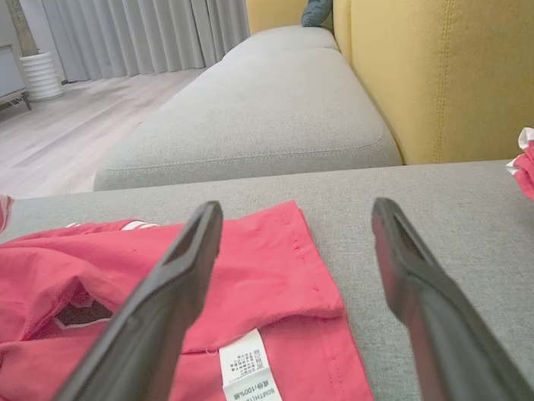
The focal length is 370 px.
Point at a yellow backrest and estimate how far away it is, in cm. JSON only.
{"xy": [490, 14], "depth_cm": 46.7}
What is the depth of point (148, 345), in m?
0.07
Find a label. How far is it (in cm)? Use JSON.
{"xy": [253, 375], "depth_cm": 19.0}
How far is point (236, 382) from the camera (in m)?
0.19
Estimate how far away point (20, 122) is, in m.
2.56
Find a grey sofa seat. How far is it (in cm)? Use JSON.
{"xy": [269, 105], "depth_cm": 76.8}
